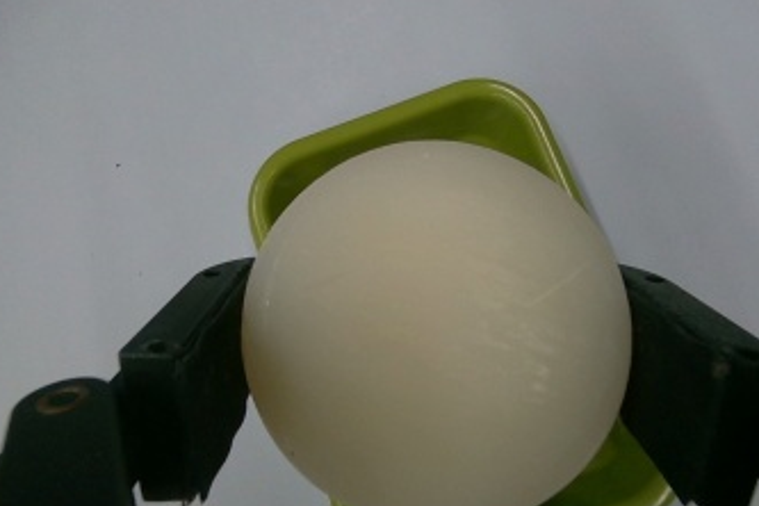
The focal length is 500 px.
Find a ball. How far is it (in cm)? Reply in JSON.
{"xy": [438, 322], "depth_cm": 7.5}
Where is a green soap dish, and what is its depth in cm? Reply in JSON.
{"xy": [477, 110], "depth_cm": 15.1}
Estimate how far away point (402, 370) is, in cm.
7.6
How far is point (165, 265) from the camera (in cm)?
18.6
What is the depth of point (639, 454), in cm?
12.9
